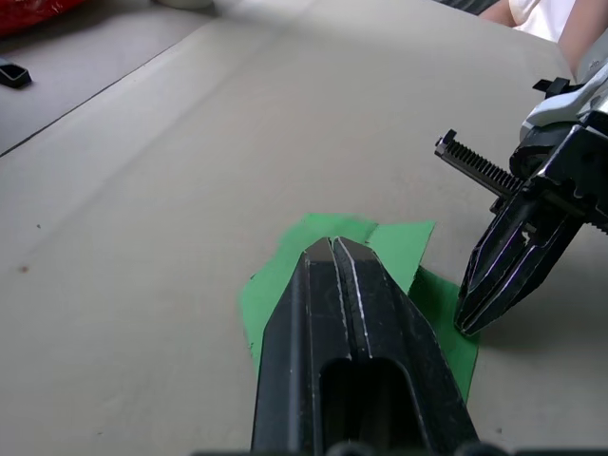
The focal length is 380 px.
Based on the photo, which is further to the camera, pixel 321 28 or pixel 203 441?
pixel 321 28

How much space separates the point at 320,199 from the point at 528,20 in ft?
2.204

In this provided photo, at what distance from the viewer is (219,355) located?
0.156 metres

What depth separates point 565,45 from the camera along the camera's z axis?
0.525 meters

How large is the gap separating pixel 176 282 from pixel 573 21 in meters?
0.641

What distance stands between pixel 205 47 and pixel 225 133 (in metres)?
0.125

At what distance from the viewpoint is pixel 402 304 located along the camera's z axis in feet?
0.221

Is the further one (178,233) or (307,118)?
(307,118)

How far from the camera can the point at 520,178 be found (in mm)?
201

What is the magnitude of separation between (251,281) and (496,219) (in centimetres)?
12.7

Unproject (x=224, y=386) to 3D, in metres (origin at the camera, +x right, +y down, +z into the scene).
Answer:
(-0.031, 0.063, 0.148)

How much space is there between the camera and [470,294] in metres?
0.177

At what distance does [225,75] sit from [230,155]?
0.325 ft

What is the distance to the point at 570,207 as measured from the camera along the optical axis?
6.47 inches

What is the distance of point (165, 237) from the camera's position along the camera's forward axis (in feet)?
0.625

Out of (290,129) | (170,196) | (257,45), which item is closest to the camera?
(170,196)

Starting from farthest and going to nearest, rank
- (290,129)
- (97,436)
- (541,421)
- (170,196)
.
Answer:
(290,129) > (170,196) > (541,421) > (97,436)

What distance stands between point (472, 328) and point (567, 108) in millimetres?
126

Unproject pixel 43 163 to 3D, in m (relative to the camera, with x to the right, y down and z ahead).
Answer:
(-0.145, -0.035, 0.206)

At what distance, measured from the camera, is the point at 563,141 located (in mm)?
163

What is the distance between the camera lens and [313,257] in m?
0.078

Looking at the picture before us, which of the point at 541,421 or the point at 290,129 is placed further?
the point at 290,129

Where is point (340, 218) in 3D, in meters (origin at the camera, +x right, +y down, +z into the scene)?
(0.021, -0.005, 0.217)
